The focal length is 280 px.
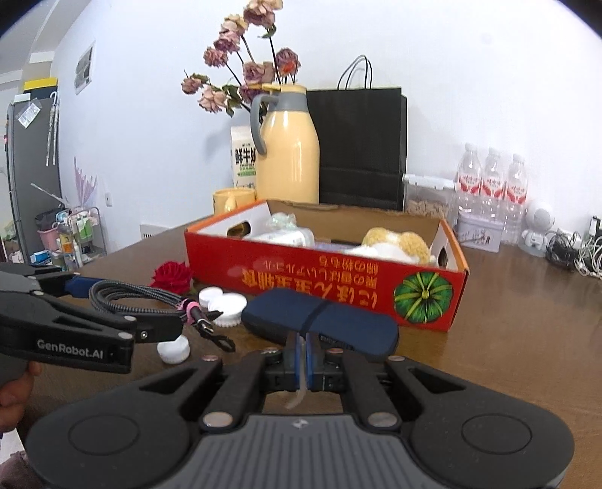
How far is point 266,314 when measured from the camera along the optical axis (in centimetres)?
24.8

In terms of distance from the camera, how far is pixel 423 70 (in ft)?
1.700

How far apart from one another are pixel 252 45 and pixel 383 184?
64.2 centimetres

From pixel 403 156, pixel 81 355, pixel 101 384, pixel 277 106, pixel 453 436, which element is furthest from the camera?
pixel 403 156

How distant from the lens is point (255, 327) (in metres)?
0.248

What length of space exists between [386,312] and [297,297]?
3.61 inches

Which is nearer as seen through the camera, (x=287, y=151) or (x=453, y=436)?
(x=453, y=436)

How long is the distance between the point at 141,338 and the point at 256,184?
49.6 cm

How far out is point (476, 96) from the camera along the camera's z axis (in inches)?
19.02

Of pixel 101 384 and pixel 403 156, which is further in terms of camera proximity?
pixel 403 156

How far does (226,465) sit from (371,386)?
0.147ft

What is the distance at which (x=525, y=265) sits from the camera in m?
0.440

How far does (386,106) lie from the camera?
509 millimetres

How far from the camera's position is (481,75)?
451mm

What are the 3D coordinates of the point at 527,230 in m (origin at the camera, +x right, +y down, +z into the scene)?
(0.555, -0.101, 0.517)

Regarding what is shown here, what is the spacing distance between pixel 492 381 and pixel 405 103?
58.6 cm

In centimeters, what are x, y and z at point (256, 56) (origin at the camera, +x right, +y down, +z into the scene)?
(-14.3, -68.5, 69.1)

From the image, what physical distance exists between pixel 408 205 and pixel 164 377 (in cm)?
59.0

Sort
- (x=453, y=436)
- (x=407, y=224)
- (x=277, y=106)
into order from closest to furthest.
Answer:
1. (x=453, y=436)
2. (x=407, y=224)
3. (x=277, y=106)

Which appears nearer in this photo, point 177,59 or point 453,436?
point 453,436

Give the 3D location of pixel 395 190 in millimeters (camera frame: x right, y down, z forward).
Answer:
(207, -178, 576)

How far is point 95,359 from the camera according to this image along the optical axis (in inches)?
3.64

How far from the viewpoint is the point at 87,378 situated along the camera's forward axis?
0.611ft
